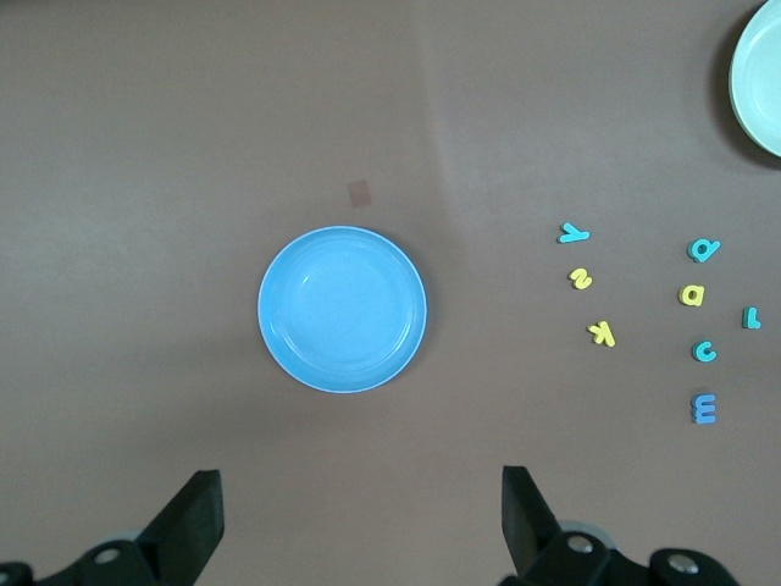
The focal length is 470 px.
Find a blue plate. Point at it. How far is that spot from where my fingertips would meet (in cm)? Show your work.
Where the fingertips would meet: pixel (364, 477), depth ≈ 16.4 cm
Blue plate: pixel (344, 309), depth ≈ 57.4 cm
Ahead = object depth - fingertip depth = 57.4 - 16.4 = 41.0 cm
Right of the fingertips ≈ -5.0 cm
Down from the fingertips ≈ -4.9 cm
Total distance = √(ahead² + right² + down²) = √(41.0² + (-5.0)² + (-4.9)²) = 41.6 cm
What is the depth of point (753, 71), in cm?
53.5
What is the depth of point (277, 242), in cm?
57.3
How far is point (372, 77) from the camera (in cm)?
55.0
